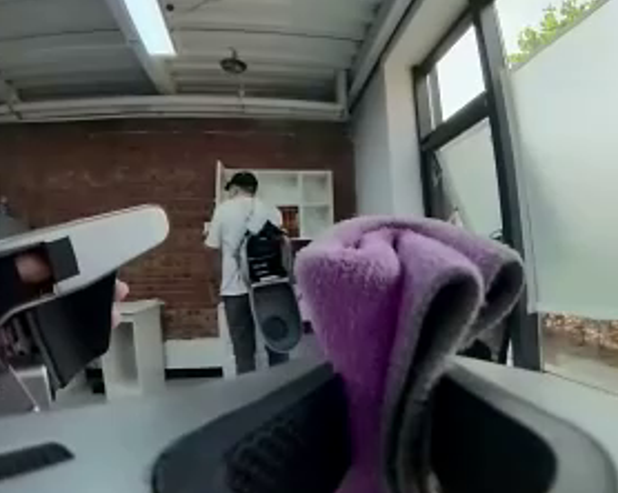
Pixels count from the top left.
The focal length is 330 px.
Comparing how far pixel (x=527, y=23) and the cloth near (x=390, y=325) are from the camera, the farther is pixel (x=527, y=23).
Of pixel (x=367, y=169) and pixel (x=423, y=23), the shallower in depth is pixel (x=423, y=23).
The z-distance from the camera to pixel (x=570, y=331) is 123 cm.
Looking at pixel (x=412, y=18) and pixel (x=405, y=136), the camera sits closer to pixel (x=412, y=18).
